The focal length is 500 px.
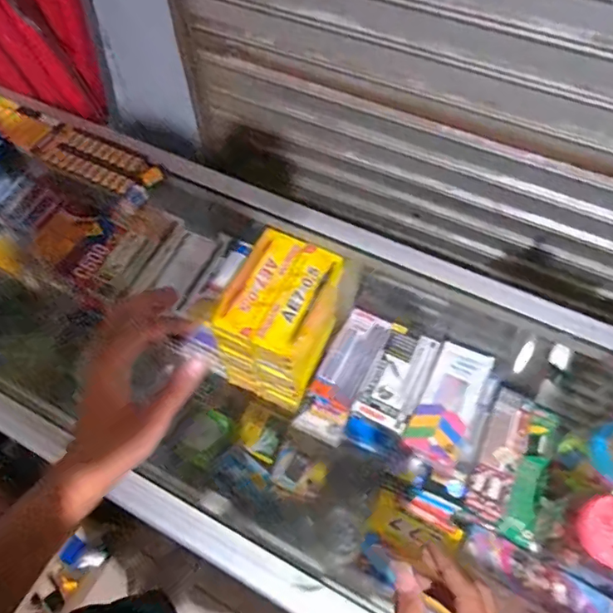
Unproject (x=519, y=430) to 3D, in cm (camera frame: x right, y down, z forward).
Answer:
(27.7, 16.2, 66.9)

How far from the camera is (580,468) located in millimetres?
638

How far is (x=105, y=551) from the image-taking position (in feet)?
3.935

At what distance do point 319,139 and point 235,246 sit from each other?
15.12 inches

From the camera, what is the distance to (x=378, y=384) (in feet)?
2.158

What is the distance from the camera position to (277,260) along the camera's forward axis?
633mm

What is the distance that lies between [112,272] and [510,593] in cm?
65.7

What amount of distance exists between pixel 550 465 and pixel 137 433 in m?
0.533

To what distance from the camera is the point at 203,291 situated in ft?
2.181

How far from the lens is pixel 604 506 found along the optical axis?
1.765 ft

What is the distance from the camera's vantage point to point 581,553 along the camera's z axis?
1.883 ft

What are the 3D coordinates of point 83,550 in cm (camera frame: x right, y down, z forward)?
(-51.7, 56.5, 112.5)

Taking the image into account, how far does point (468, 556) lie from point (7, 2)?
0.984m

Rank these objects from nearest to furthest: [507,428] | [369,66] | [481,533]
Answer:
[481,533] → [507,428] → [369,66]

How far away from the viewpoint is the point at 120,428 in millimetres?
367

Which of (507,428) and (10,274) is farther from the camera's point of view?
(10,274)

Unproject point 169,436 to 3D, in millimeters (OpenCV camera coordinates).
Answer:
(-237, 225, 851)

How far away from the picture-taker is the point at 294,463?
82.5 cm

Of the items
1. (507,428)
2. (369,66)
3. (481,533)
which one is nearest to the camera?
(481,533)

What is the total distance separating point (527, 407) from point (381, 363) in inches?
8.17

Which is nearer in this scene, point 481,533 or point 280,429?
point 481,533

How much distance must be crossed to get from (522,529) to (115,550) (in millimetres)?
994
